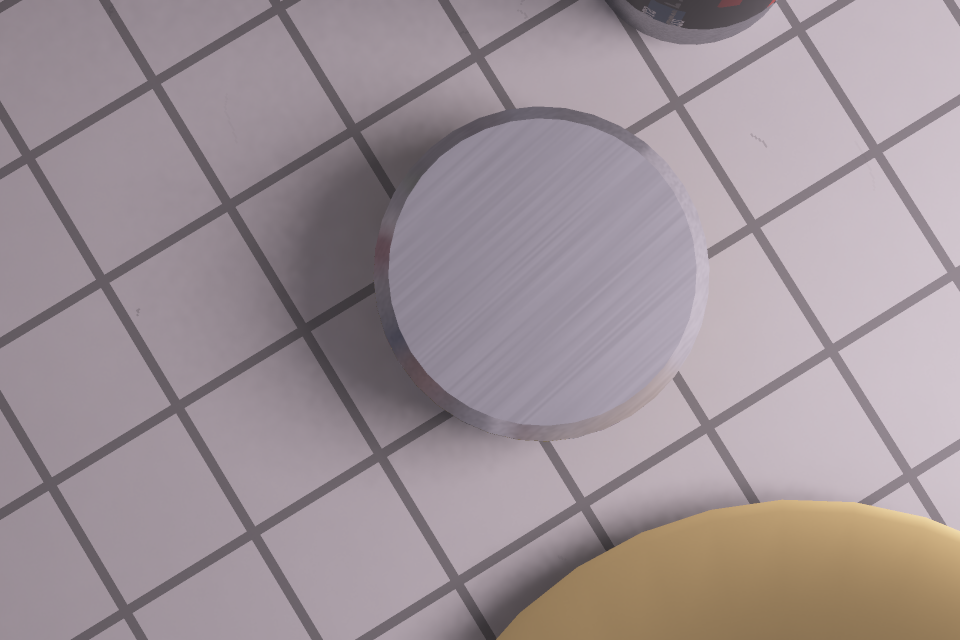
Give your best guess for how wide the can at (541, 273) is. Looks like 8.4 cm.
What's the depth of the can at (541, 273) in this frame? 30.5 cm.
